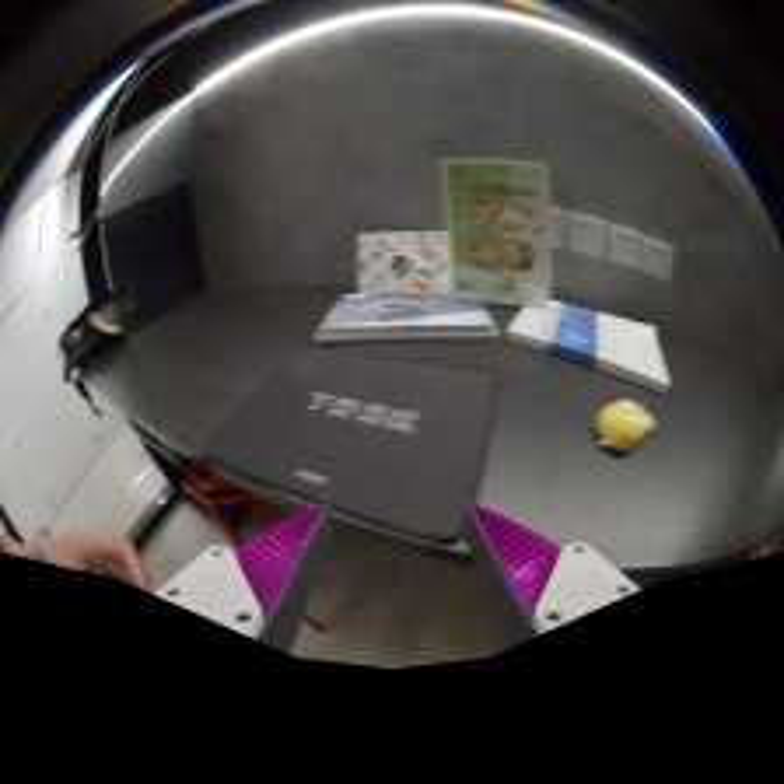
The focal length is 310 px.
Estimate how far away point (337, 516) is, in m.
0.239
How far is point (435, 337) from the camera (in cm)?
47.5
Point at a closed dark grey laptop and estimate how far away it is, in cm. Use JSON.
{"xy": [351, 428], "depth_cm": 31.2}
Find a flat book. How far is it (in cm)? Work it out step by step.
Pixel: (407, 320)
Endpoints: (327, 318), (488, 318)
Apparent size = 488 - 327 = 161 px
Real size: about 27.4 cm
Distance = focal length * real size / apparent size = 310 * 27.4 / 161 = 52.8 cm
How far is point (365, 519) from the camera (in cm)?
23.0
